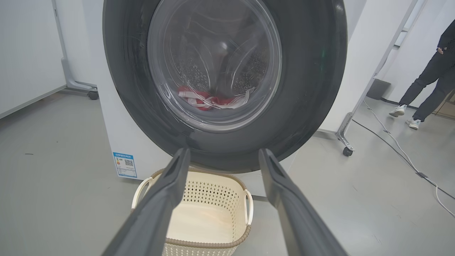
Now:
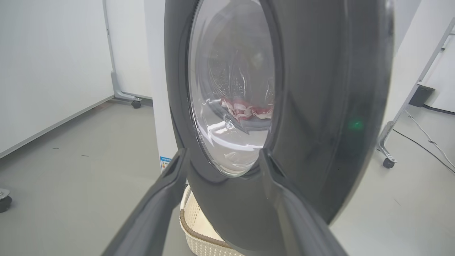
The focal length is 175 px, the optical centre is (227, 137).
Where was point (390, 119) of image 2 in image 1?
[350, 111]
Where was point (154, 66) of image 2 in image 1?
[96, 49]
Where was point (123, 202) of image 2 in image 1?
[72, 204]
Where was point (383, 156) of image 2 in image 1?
[343, 145]
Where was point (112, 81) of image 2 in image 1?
[63, 69]
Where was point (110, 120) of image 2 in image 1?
[61, 113]
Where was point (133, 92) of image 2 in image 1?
[88, 81]
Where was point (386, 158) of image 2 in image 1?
[346, 147]
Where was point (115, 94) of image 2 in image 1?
[67, 84]
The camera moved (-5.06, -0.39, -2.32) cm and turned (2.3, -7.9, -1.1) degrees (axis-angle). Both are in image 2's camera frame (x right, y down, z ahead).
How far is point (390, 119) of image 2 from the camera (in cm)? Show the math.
Match in image 1: (350, 111)
Lens distortion: too large to triangulate
Estimated depth ≈ 102.3 cm
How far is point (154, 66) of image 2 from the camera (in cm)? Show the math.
Match in image 1: (96, 49)
Lens distortion: too large to triangulate
Estimated depth ≈ 47.4 cm
